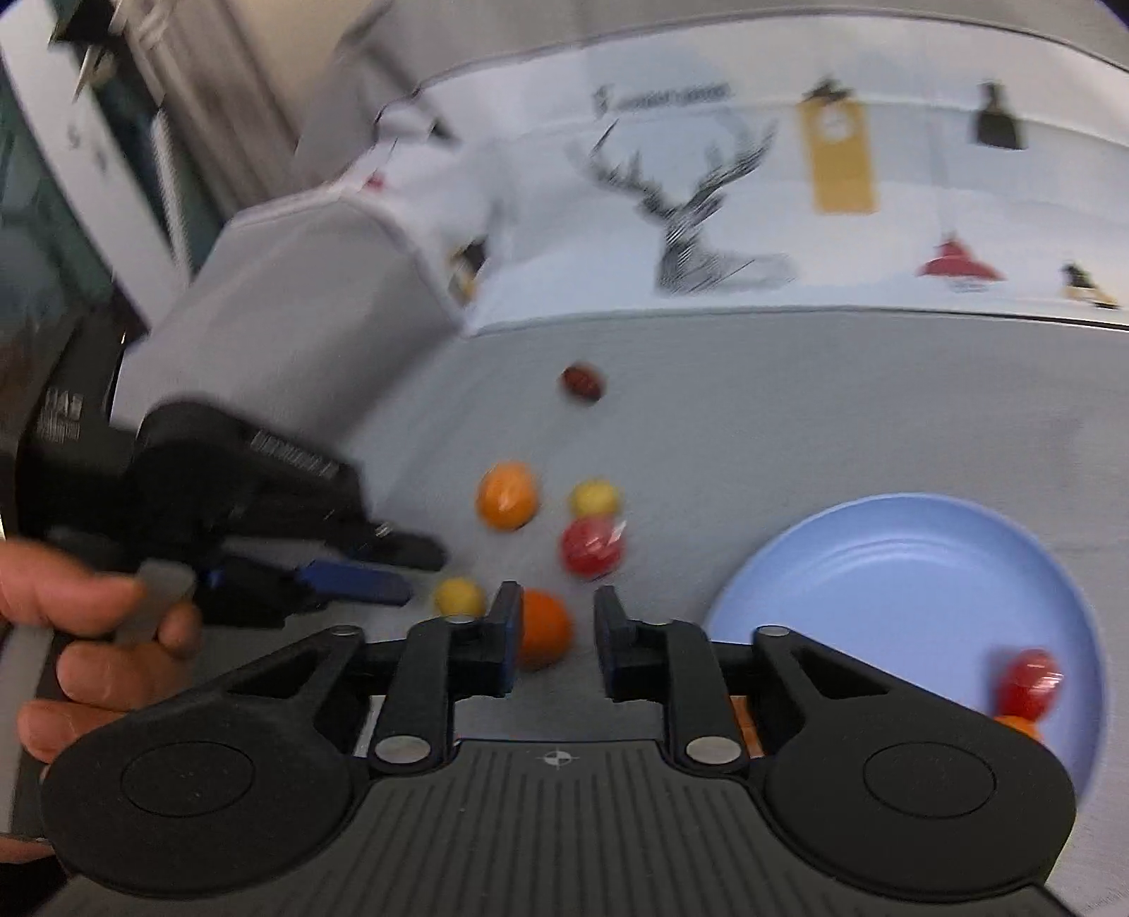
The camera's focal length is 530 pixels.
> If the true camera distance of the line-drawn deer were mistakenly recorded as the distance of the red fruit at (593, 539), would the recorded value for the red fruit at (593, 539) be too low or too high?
Too high
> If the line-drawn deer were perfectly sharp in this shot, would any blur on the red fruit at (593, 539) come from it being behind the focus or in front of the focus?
In front of the focus
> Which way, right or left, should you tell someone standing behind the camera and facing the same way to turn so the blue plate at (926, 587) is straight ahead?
Right
